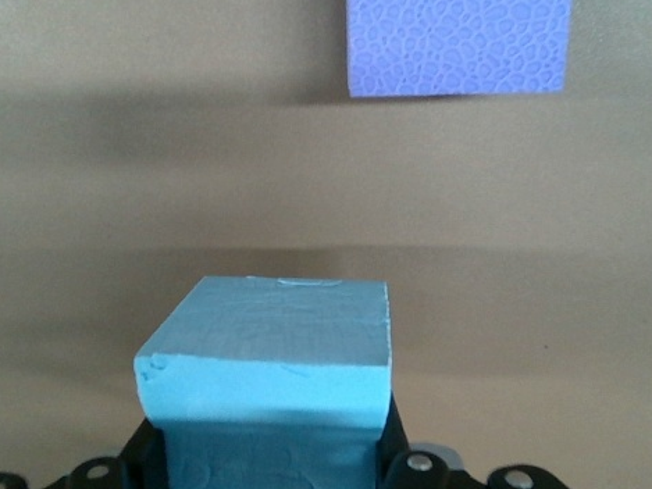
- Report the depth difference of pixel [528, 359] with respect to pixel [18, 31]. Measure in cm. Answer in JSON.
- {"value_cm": 4.0}
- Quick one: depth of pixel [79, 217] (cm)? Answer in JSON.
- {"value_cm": 22.4}
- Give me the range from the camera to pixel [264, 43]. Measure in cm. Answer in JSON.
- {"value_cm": 19.7}
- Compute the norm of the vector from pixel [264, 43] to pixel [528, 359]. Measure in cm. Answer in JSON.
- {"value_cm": 17.2}
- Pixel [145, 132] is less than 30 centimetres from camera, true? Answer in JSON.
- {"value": true}
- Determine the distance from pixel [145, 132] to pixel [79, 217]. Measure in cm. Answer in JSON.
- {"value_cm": 4.8}
